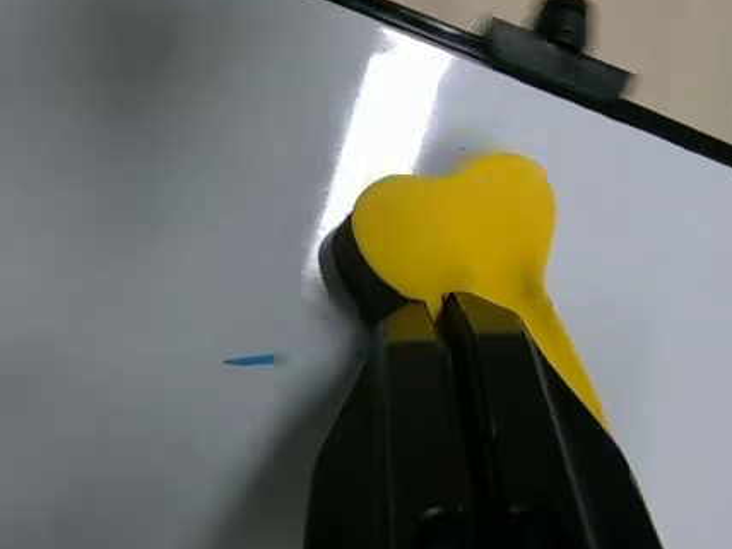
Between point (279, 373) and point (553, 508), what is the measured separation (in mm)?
55

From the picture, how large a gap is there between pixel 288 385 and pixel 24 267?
43 millimetres

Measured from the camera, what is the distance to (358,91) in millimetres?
114

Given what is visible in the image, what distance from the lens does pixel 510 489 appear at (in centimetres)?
6.3

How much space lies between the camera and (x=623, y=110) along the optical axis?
0.126m

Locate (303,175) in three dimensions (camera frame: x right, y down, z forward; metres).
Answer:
(-0.010, -0.016, 0.111)

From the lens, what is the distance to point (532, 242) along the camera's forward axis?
109mm

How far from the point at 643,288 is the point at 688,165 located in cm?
2.6

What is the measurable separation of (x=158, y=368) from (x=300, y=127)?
0.044 m

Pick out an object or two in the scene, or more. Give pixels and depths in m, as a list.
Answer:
- eraser (455, 231): 0.104 m

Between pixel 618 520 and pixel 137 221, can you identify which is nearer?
pixel 618 520

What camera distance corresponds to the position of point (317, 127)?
11.2cm

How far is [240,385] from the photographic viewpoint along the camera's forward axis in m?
0.105

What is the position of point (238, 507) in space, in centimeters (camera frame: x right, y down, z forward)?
(-1.9, 3.5, 10.2)

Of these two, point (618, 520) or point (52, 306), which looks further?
point (52, 306)

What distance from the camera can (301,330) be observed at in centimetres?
10.9

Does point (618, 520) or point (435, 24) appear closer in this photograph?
point (618, 520)

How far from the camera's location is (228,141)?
0.352ft
